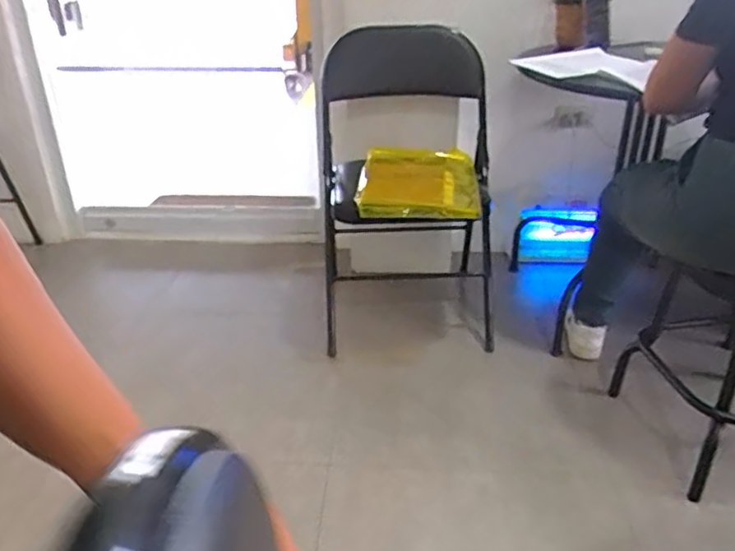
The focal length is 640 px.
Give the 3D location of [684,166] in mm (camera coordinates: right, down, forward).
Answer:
(603, -207, 1219)

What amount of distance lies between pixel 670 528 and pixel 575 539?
0.17 meters

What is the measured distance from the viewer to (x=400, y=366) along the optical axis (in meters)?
1.55

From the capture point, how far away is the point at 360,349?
1.62 m

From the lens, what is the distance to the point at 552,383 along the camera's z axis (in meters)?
1.51

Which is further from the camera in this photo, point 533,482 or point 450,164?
point 450,164

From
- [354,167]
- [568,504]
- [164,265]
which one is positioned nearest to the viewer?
[568,504]

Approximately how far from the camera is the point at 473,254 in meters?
1.85

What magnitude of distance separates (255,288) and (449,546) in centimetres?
106.5

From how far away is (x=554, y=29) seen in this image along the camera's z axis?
1.84m

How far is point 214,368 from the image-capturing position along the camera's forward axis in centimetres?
183.2

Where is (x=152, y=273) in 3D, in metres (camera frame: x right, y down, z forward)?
(-0.717, -0.007, 2.138)

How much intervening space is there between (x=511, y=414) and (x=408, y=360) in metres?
0.28

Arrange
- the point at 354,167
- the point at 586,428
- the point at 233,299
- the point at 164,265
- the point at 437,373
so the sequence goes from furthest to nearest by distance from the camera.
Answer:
the point at 164,265 → the point at 233,299 → the point at 354,167 → the point at 437,373 → the point at 586,428

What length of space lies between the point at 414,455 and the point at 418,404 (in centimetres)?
15.7

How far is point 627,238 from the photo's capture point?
1.34 m

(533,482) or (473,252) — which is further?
(473,252)

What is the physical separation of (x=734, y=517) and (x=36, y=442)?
4.046 ft

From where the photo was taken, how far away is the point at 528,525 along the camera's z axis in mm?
1203

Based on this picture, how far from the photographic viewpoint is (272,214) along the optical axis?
2314 mm

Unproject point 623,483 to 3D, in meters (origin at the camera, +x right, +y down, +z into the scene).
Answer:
(0.502, 0.409, 1.258)

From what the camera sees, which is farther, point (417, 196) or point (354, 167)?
point (354, 167)

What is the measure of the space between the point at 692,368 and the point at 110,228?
194.4 centimetres
